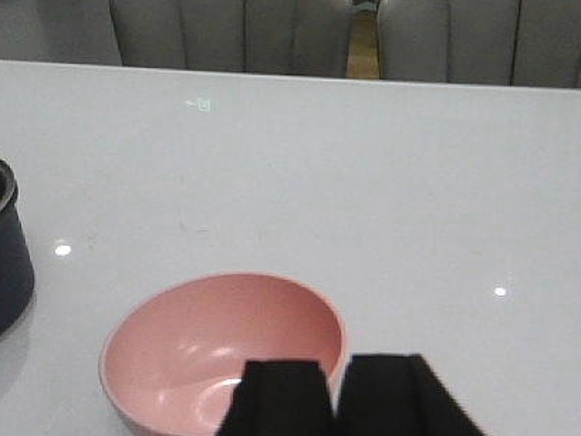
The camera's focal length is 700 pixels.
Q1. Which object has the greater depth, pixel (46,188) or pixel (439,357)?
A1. Of the two, pixel (46,188) and pixel (439,357), the farther is pixel (46,188).

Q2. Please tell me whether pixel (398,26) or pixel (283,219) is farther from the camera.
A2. For pixel (398,26) versus pixel (283,219), the deeper object is pixel (398,26).

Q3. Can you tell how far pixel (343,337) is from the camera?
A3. The camera is separated from pixel (343,337) by 38.7 centimeters.

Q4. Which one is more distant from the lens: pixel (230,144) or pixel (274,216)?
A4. Looking at pixel (230,144) and pixel (274,216), the one further back is pixel (230,144).

